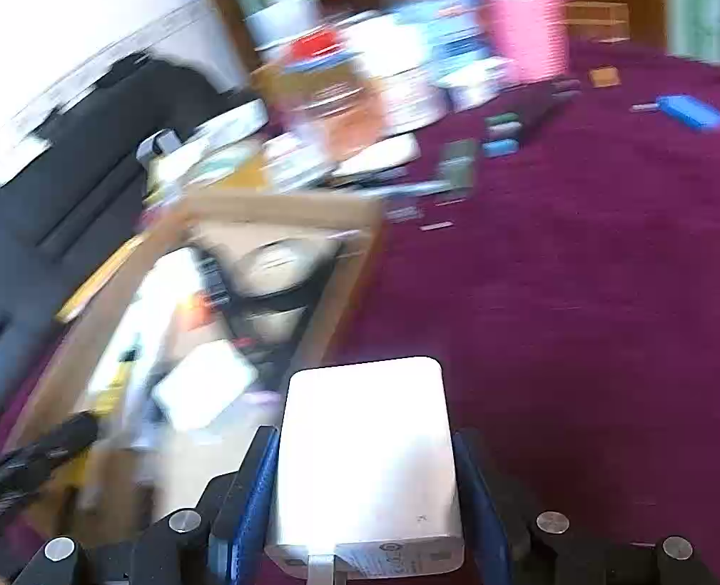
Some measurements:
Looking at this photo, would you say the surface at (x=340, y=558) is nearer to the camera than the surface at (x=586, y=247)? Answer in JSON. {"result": true}
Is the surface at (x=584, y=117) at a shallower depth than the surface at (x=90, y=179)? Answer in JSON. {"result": true}
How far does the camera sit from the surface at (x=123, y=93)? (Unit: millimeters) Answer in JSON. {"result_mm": 1145}
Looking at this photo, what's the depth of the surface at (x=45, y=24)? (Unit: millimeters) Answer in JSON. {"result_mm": 988}
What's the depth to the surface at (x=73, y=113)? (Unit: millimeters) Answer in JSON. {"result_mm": 1068}
